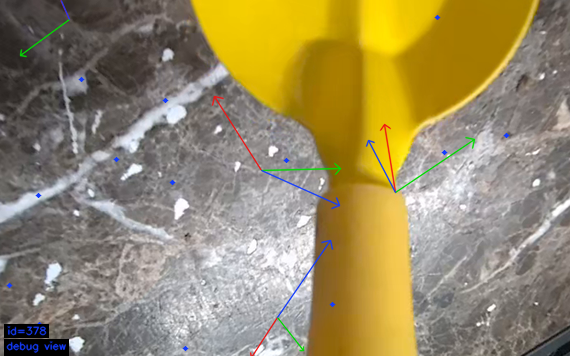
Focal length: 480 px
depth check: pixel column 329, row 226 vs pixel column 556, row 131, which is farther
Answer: pixel column 556, row 131
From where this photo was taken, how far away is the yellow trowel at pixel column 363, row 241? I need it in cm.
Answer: 8.1
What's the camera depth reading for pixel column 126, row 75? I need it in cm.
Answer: 20.0
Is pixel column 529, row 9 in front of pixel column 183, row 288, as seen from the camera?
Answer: Yes.
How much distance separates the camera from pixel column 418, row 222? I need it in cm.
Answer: 24.2
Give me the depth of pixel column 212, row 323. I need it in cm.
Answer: 22.4
